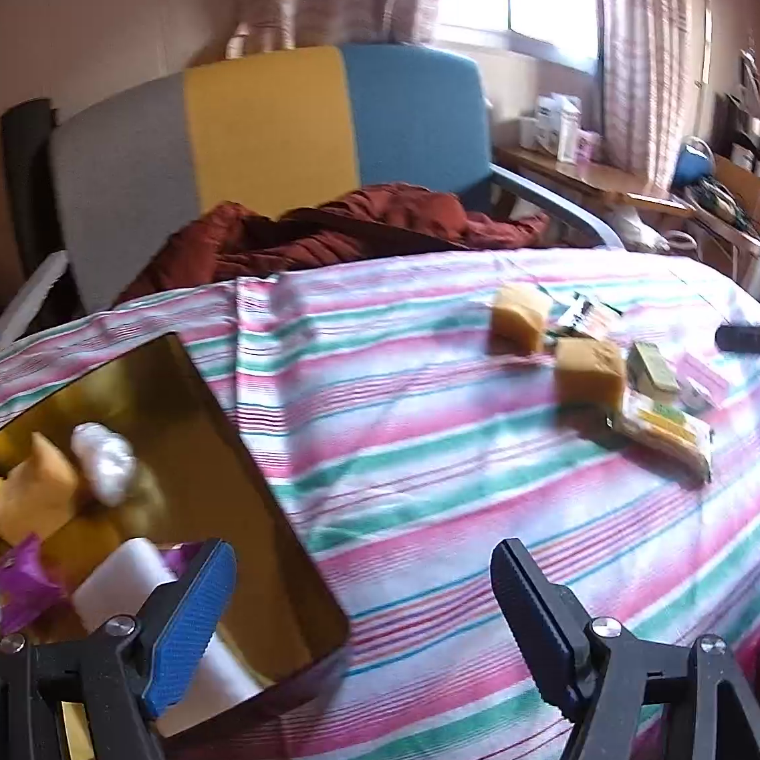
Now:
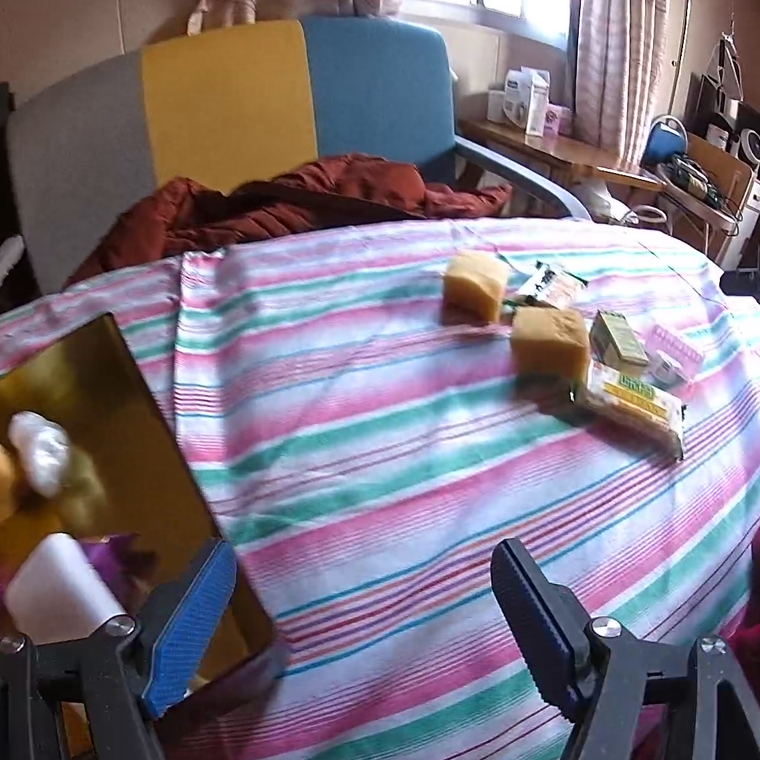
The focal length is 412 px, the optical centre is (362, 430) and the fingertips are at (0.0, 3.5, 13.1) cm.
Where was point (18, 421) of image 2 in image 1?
[81, 431]
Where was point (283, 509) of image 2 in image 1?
[347, 522]
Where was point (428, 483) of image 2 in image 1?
[480, 502]
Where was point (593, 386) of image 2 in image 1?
[628, 413]
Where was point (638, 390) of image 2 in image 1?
[669, 416]
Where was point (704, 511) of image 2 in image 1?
[730, 529]
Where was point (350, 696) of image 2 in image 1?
[409, 694]
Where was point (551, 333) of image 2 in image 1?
[591, 364]
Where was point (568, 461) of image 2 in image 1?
[606, 483]
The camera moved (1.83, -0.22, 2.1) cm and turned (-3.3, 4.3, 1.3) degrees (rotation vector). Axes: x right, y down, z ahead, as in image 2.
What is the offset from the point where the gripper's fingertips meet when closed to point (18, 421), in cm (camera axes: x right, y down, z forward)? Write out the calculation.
Same point in image 1: (81, 431)
Lens distortion: too large to triangulate
Depth ≈ 22.3 cm
Right of the camera ≈ -25.1 cm
Down from the camera ≈ -0.6 cm
From the fingertips = (right, down, depth) - fingertips = (-25.1, -0.6, 22.3) - (0.0, 3.5, 13.1) = (-25.1, -4.1, 9.2) cm
Would closing now pinch that exact spot? no
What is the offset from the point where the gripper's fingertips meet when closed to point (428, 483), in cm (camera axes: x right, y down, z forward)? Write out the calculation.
Same point in image 1: (480, 502)
Lens distortion: too large to triangulate
Depth ≈ 23.9 cm
Right of the camera = (x - centre x) × depth / focal length = (428 - 362) × 23.9 / 412 = 3.8 cm
Down from the camera = (y - centre y) × depth / focal length = (483 - 430) × 23.9 / 412 = 3.1 cm
From the fingertips = (right, down, depth) - fingertips = (3.8, 3.1, 23.9) - (0.0, 3.5, 13.1) = (3.8, -0.4, 10.8) cm
Would closing now pinch that exact spot? no
